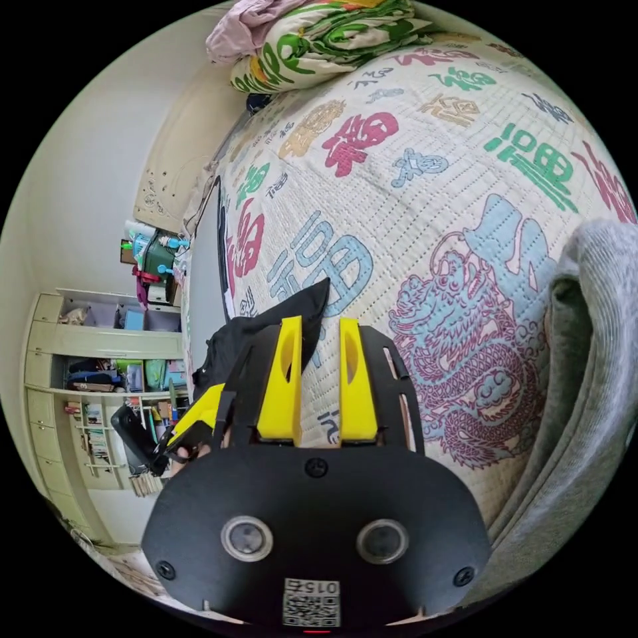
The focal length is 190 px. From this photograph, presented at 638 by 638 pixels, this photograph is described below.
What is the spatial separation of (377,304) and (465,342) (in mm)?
87

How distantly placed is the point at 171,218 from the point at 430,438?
2.407 m

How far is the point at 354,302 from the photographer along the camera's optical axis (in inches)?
7.60

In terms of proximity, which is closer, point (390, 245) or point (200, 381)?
point (390, 245)

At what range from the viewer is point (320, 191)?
0.239 meters

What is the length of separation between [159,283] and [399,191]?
101.04 inches

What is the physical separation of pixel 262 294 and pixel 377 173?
255 mm

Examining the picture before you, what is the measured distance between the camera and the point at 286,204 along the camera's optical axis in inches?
11.55

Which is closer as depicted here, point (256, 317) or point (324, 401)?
point (324, 401)

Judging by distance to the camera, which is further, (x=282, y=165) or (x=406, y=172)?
(x=282, y=165)

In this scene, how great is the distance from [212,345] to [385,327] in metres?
0.430

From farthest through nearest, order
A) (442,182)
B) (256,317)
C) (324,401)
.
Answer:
(256,317)
(324,401)
(442,182)

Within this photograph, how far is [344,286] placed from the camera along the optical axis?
0.663ft

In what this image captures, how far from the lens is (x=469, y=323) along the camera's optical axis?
4.63 inches

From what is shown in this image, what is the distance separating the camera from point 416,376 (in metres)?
0.144

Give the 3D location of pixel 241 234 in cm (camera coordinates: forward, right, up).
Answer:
(41.3, -19.8, 22.7)

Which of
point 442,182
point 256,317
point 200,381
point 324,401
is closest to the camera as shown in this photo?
point 442,182

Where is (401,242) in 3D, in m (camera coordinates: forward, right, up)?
(0.158, 0.076, 0.079)

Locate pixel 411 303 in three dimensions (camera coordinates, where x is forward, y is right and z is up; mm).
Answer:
(152, 79, 19)

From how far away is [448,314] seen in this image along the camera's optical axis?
5.05 inches

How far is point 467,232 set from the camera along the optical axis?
115 mm

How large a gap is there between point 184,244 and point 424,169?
182.3 centimetres

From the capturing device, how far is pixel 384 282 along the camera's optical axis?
0.170m
